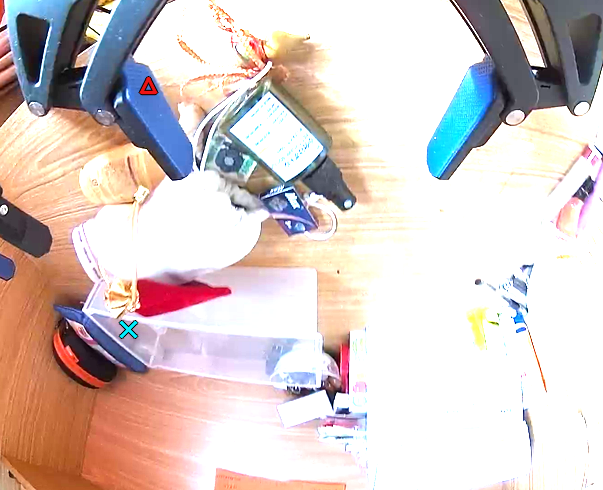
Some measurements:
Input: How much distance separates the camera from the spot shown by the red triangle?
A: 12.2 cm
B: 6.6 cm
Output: B: 6.6 cm
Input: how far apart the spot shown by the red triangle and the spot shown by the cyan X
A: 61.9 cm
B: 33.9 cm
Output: B: 33.9 cm
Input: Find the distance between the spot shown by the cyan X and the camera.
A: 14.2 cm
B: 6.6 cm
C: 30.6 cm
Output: C: 30.6 cm
